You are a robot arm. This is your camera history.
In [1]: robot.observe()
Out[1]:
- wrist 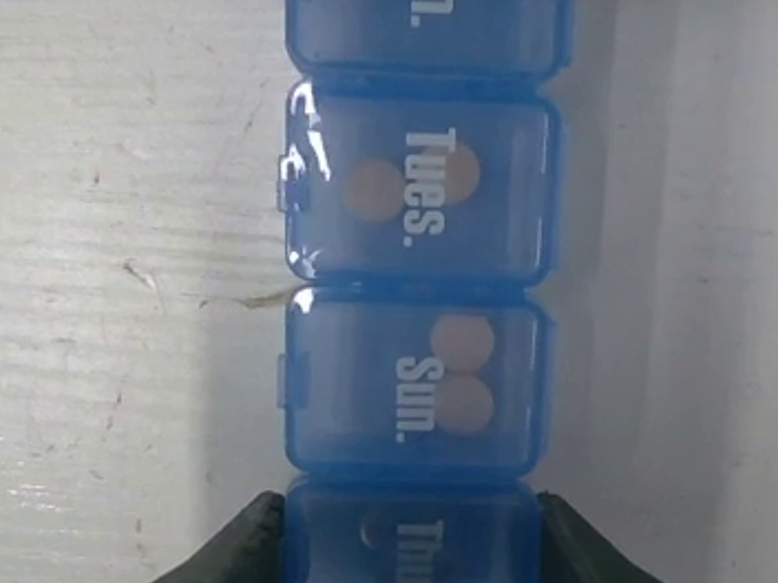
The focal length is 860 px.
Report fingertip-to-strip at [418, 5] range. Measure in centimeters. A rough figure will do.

8 cm

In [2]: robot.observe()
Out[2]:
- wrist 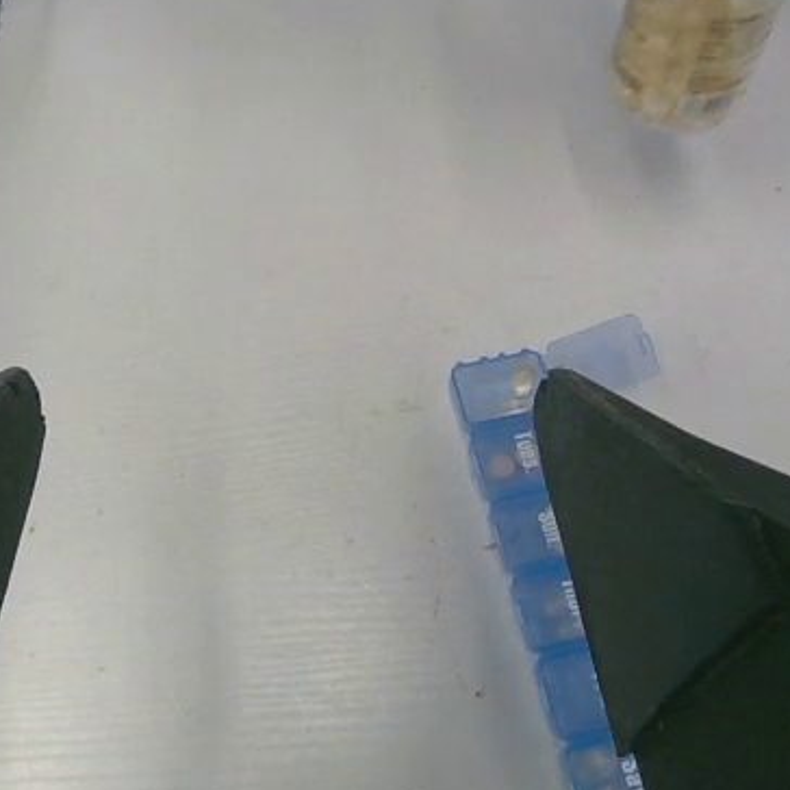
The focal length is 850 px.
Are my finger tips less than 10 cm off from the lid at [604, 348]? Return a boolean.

False

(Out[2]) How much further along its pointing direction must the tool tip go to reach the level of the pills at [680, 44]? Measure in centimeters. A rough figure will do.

18 cm

